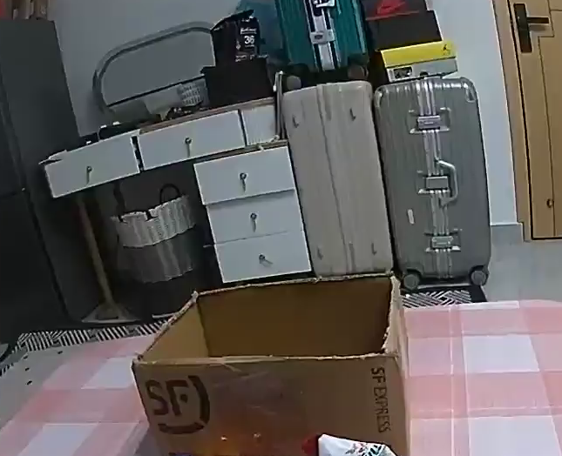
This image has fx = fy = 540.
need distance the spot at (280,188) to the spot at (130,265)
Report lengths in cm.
83.6 centimetres
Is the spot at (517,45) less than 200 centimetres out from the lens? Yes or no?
no
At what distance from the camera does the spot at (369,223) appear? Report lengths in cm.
225.1 centimetres
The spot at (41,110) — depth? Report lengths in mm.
2521 millimetres
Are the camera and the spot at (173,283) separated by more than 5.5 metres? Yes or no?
no
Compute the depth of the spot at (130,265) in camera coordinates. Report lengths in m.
2.539 metres
